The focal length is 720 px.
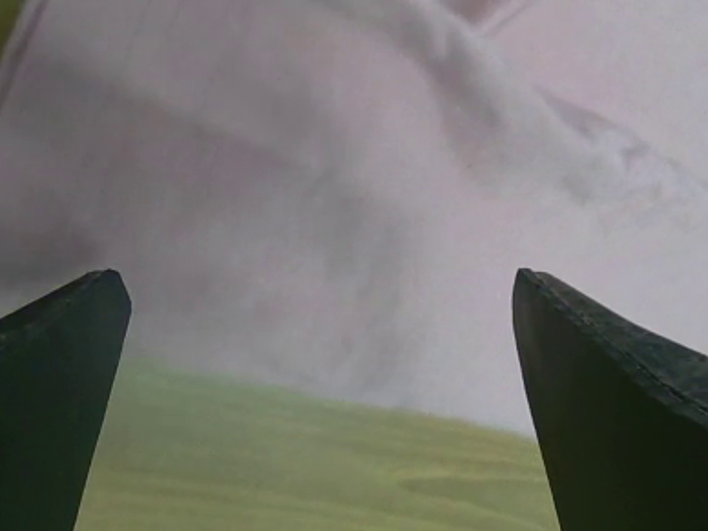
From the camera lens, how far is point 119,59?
0.16m

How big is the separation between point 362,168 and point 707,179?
0.510 ft

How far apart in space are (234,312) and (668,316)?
192mm

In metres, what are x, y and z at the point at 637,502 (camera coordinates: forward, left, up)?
(0.093, -0.036, -0.030)

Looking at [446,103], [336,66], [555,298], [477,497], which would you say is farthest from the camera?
[477,497]

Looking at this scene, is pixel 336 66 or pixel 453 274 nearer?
pixel 336 66

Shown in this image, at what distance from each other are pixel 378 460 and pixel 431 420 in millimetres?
23

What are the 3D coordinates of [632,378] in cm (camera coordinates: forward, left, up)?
(9.3, -3.6, -1.4)

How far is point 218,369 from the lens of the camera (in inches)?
8.16

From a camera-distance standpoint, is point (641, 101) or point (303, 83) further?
point (641, 101)

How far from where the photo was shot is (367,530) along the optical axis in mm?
264

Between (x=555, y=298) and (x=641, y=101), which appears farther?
(x=641, y=101)

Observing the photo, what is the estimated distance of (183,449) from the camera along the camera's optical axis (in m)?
0.21

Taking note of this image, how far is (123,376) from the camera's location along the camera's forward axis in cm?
19.4

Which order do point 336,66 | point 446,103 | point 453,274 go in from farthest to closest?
point 453,274
point 446,103
point 336,66

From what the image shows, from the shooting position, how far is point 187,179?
0.591 ft

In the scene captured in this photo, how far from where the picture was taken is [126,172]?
172 millimetres

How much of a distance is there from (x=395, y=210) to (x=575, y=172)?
0.07m

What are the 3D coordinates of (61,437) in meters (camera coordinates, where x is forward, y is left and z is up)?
(0.120, 0.049, -0.028)

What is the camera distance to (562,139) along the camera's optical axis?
235 millimetres

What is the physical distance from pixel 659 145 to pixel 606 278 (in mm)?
53

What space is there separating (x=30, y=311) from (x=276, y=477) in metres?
0.13

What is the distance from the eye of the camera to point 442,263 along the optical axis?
23.1 cm
